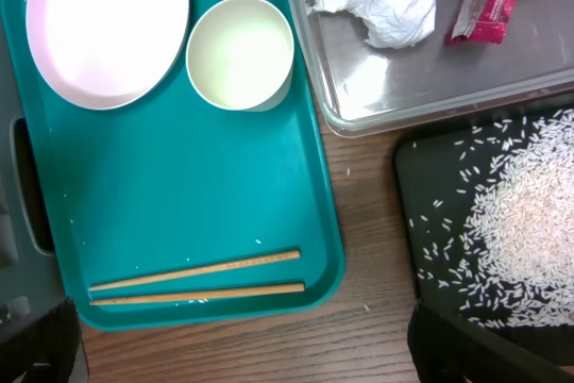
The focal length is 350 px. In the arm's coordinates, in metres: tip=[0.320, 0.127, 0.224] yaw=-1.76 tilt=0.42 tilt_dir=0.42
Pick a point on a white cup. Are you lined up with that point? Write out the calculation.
White cup: at (241, 44)
Going straight down, the gripper lands at: (305, 206)
Error right in the picture ≈ -0.041 m
Error up in the picture ≈ 0.123 m
Picture right, in the arm's axes = (cos(yaw), sin(yaw)) = (cos(-1.76), sin(-1.76)) = (-0.188, -0.982)
Picture up, in the arm's axes = (-sin(yaw), cos(yaw)) = (0.982, -0.188)
Move = error right × picture right + error up × picture up = -0.041 × (-0.188, -0.982) + 0.123 × (0.982, -0.188) = (0.128, 0.017) m
Target = tip + move = (0.320, 0.127) + (0.128, 0.017) = (0.448, 0.144) m
Length of the move = √(0.128² + 0.017²) = 0.129 m
Lined up (within 0.02 m)? 0.129 ≥ 0.02, so no
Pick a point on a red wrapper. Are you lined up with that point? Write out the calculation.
Red wrapper: at (480, 25)
Going straight down, the gripper lands at: (305, 206)
Error right in the picture ≈ 0.117 m
Error up in the picture ≈ 0.134 m
Picture right, in the arm's axes = (cos(yaw), sin(yaw)) = (cos(-1.76), sin(-1.76)) = (-0.188, -0.982)
Picture up, in the arm's axes = (-sin(yaw), cos(yaw)) = (0.982, -0.188)
Move = error right × picture right + error up × picture up = 0.117 × (-0.188, -0.982) + 0.134 × (0.982, -0.188) = (0.110, -0.140) m
Target = tip + move = (0.320, 0.127) + (0.110, -0.140) = (0.430, -0.013) m
Length of the move = √(0.110² + (-0.140)²) = 0.178 m
Lined up (within 0.02 m)? 0.178 ≥ 0.02, so no
